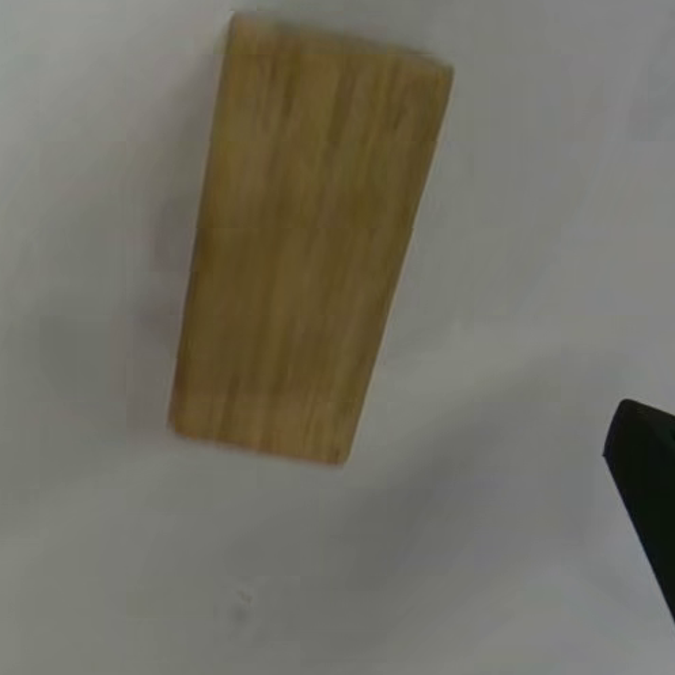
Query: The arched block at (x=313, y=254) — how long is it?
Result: 6.0 centimetres
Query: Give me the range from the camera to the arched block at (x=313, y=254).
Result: 12.2 centimetres
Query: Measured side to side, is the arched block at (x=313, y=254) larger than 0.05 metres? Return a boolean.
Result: false
